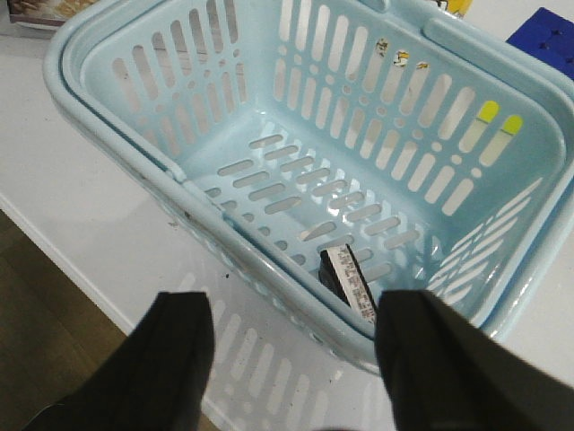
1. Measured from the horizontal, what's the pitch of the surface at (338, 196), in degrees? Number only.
0
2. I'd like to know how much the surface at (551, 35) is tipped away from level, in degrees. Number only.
1
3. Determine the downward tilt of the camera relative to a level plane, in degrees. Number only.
62
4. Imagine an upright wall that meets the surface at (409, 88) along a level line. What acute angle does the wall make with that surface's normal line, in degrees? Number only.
84
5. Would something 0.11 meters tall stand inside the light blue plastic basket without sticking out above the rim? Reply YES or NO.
YES
